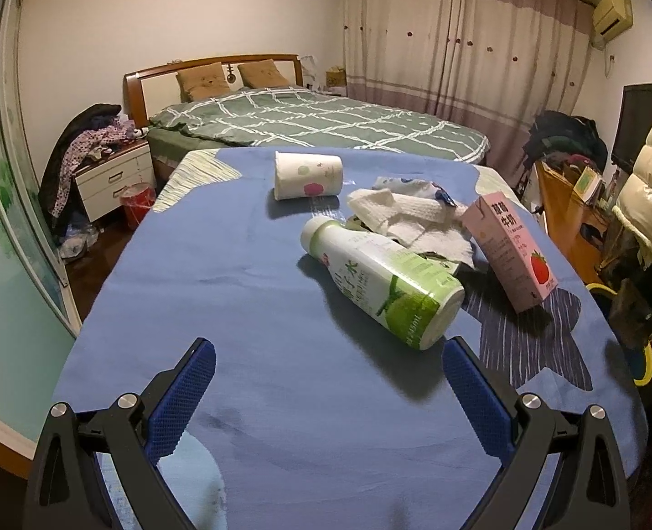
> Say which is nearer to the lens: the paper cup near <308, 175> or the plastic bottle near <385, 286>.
plastic bottle
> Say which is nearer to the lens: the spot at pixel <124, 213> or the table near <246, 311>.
table near <246, 311>
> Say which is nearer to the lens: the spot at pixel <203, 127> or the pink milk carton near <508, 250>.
pink milk carton near <508, 250>
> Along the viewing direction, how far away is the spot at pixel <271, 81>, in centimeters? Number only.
220.0
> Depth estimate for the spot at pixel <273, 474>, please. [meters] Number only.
0.128
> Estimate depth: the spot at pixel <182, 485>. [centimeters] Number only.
11.2
